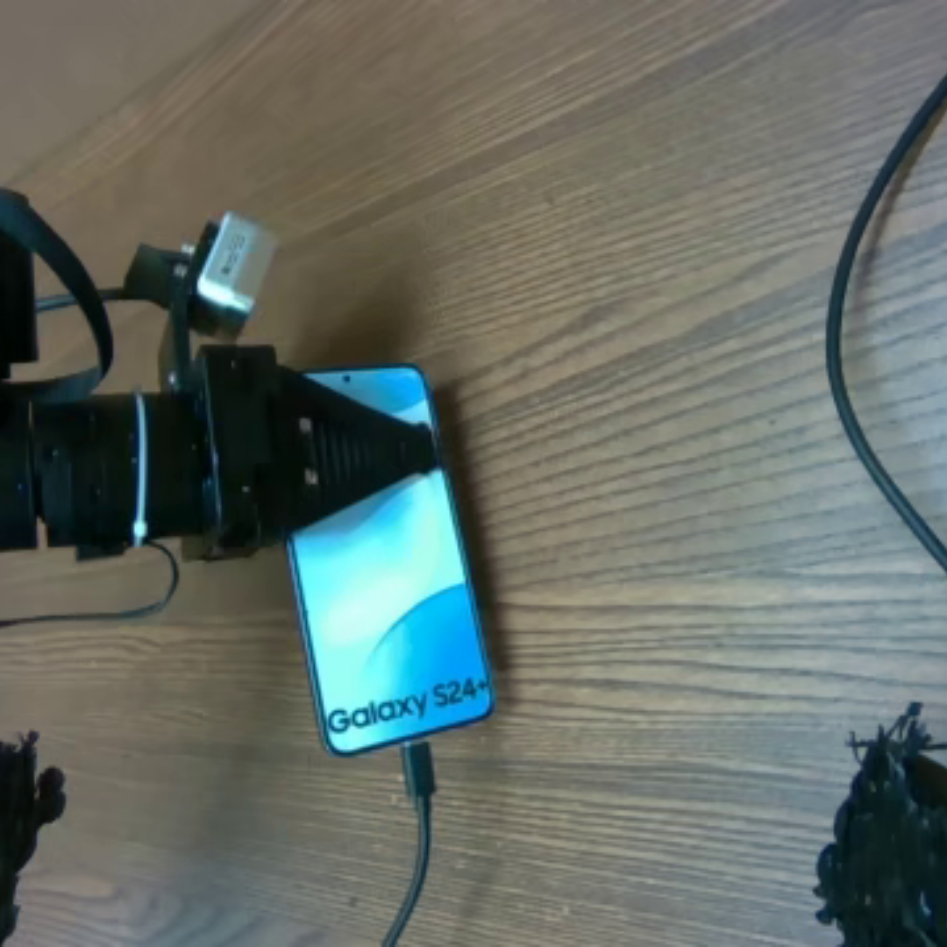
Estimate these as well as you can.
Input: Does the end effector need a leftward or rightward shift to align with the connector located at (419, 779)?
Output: left
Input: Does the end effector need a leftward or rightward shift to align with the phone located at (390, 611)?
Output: left
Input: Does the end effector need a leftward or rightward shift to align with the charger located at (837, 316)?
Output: right
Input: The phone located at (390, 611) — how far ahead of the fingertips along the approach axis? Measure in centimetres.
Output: ~22.5 cm
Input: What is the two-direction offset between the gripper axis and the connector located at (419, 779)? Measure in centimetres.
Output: left 1.3 cm and down 20.8 cm
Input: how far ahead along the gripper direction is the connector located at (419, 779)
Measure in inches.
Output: ~8.3 in
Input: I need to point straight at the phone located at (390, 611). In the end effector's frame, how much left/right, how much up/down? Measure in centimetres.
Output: left 2.5 cm and down 12.9 cm
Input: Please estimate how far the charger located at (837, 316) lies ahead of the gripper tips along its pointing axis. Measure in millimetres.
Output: ~233 mm
